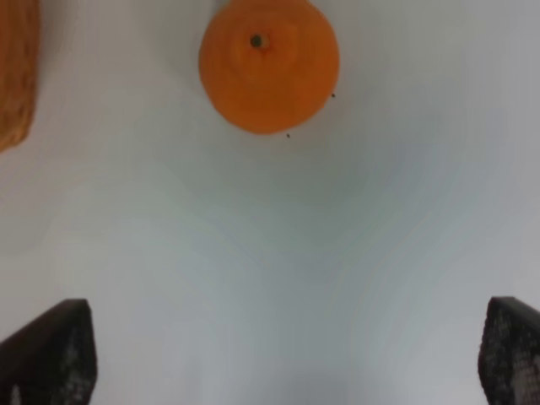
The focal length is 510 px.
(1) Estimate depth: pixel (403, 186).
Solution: 32.9 centimetres
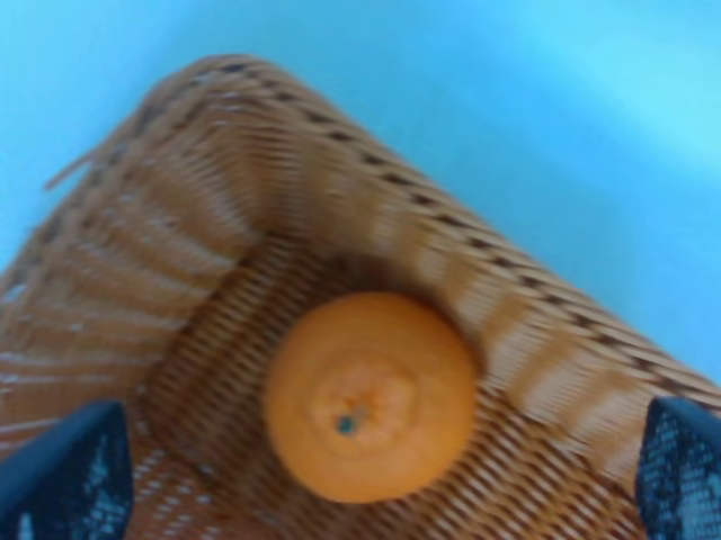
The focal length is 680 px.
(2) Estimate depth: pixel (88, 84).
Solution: 35.2 centimetres
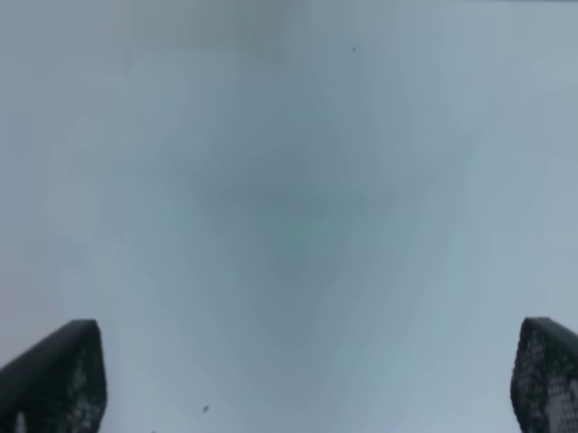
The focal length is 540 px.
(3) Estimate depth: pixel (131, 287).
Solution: 30.7 centimetres
